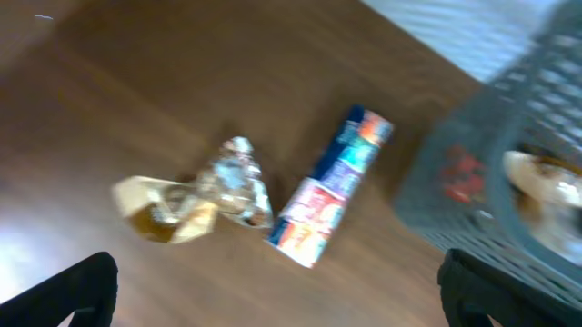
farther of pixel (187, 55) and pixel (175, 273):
pixel (187, 55)
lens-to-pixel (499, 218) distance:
0.237 m
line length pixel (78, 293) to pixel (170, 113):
0.472 m
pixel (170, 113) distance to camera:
0.495 m
